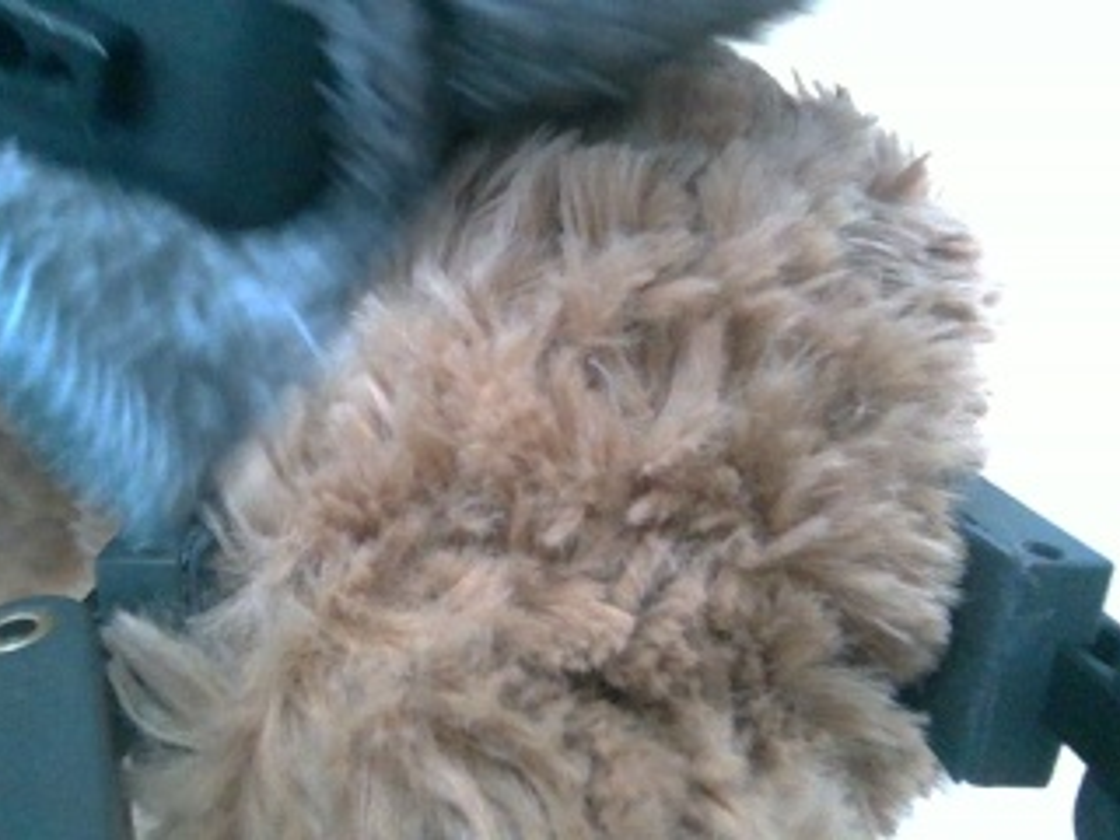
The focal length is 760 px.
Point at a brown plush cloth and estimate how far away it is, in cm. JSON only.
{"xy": [593, 565], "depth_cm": 6.4}
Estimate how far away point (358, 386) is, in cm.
6.9
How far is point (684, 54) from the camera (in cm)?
7.5
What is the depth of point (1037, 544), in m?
0.071
